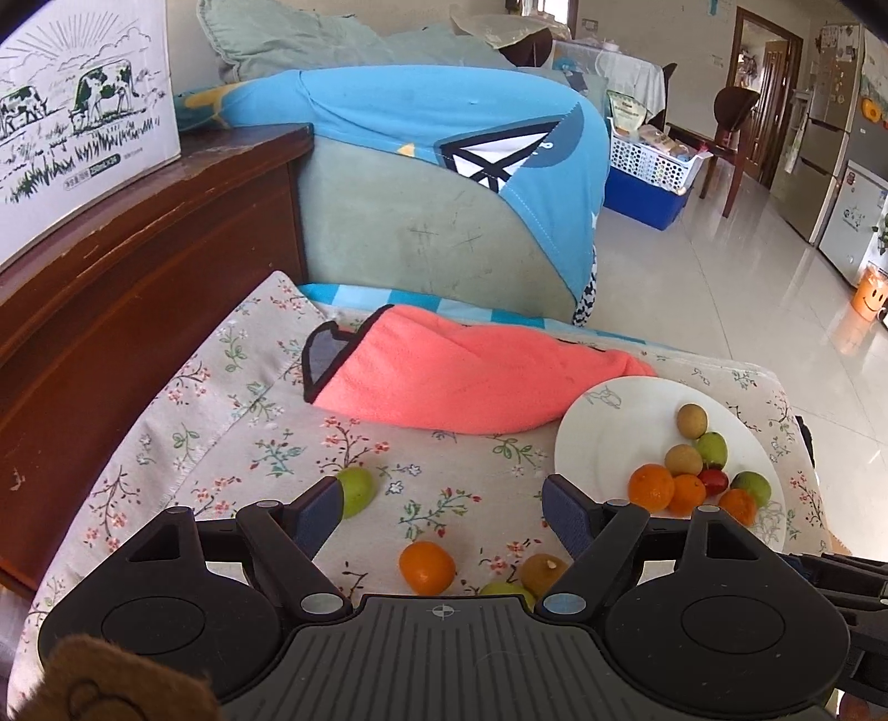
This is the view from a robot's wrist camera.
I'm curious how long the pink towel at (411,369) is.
Roughly 24.8 cm.

